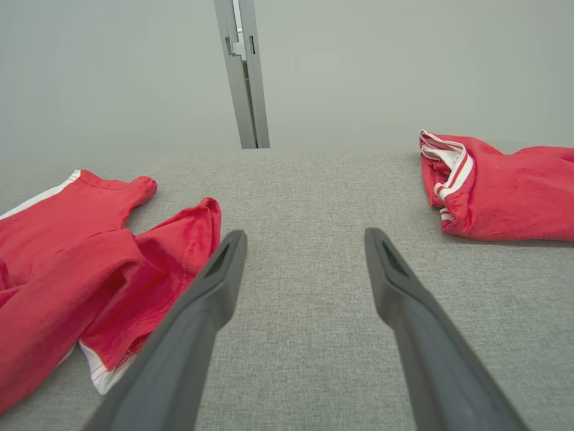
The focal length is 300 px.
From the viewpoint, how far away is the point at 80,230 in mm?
286

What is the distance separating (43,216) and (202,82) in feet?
1.621

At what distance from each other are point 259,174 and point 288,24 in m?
0.426

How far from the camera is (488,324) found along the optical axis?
0.623 ft

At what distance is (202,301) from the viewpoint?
0.078 metres

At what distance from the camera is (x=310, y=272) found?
0.233 metres

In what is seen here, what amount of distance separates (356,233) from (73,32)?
0.788m

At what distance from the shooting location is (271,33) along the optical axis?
62.5cm

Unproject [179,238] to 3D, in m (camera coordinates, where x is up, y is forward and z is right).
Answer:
(-0.016, 0.213, -0.077)

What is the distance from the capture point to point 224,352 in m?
0.190

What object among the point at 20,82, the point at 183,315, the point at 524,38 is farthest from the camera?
the point at 20,82

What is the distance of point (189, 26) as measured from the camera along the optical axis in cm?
62.6

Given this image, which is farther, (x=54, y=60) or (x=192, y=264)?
(x=54, y=60)

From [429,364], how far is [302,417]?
0.423 ft

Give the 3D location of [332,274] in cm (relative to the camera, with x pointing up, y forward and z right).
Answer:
(-4.6, 22.9, 3.5)

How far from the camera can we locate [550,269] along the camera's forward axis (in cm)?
22.0

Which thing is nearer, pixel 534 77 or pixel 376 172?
pixel 376 172
